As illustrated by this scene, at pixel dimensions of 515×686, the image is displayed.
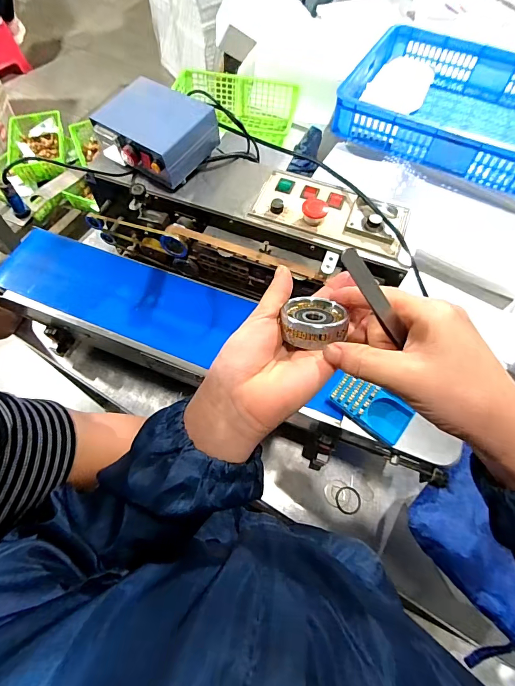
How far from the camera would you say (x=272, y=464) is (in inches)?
25.75

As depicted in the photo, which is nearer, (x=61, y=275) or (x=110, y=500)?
(x=110, y=500)

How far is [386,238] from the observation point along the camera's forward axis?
1.781 ft

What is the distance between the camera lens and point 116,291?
0.611m

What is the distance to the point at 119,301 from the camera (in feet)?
1.974

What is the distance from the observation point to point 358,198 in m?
0.575

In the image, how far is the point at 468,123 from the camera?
953 millimetres

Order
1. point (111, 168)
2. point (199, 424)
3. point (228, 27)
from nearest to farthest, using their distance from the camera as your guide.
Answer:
1. point (199, 424)
2. point (111, 168)
3. point (228, 27)

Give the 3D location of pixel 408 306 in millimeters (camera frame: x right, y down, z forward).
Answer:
(91, -23, 229)

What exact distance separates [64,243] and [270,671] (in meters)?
0.672

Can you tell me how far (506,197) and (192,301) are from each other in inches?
30.58

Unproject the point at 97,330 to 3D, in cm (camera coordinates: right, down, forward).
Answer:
(-25.6, -2.2, 58.2)

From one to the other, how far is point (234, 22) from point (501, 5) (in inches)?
38.37

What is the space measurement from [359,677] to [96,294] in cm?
57.9

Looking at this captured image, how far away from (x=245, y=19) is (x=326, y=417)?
5.318ft

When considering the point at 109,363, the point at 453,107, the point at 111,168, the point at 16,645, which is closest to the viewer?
the point at 16,645

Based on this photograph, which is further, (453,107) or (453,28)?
(453,28)

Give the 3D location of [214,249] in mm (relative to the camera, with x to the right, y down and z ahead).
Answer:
(-69, -147, 570)

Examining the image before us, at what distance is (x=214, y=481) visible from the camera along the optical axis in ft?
0.768

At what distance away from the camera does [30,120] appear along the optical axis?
4.653ft

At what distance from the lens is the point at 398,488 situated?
2.136 feet

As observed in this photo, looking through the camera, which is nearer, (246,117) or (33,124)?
(246,117)

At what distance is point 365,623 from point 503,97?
1.293 metres
